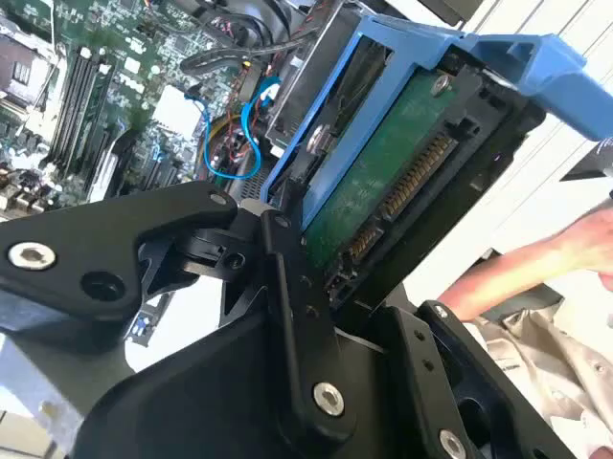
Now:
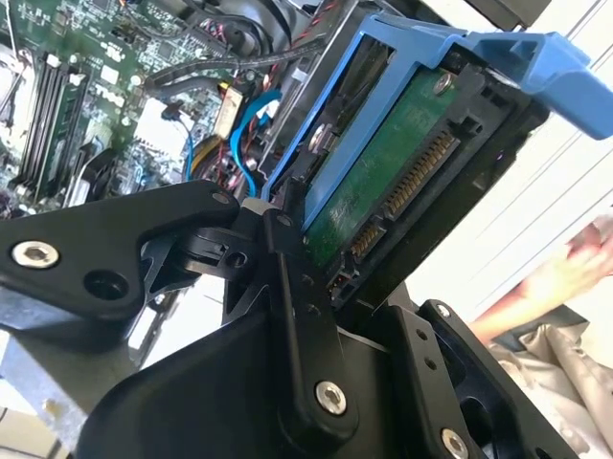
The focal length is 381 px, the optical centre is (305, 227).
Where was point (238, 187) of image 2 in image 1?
[244, 161]
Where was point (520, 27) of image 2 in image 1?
[461, 22]
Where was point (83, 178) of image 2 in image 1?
[113, 152]
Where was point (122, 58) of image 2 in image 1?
[143, 51]
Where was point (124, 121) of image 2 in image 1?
[144, 106]
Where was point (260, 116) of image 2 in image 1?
[263, 98]
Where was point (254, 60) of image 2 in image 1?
[257, 50]
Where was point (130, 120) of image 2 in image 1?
[149, 104]
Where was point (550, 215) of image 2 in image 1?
[511, 186]
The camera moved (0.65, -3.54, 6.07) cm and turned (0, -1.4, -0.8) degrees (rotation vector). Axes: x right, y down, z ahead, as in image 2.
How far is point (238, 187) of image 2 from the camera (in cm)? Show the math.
Match in image 1: (244, 161)
Lens distortion: small
Corrected for the turn = (244, 161) rotated by (0, 1.4, 0.8) degrees = (254, 160)
Parallax in y = 160 − 187 = -27 px
Pixels from centre = 160 − 227 = -67 px
Depth = (focal length × move down − pixels from centre × move ahead) / parallax = (381 × (-3.54) − (-67) × 6.07) / (-27) = (-1348.74 − (-406.69)) / (-27) = -942.05 / (-27) = 34.9 cm
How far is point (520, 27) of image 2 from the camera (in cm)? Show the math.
Match in image 1: (461, 22)
Lens distortion: small
Corrected for the turn = (461, 22) rotated by (0, 1.4, 0.8) degrees = (475, 22)
Parallax in x = 475 − 520 = -45 px
Pixels from centre = 475 − 305 = 170 px
Depth = (focal length × move right − pixels from centre × move ahead) / parallax = (381 × 0.65 − 170 × 6.07) / (-45) = (247.65 − 1031.9) / (-45) = -784.25 / (-45) = 17.4 cm
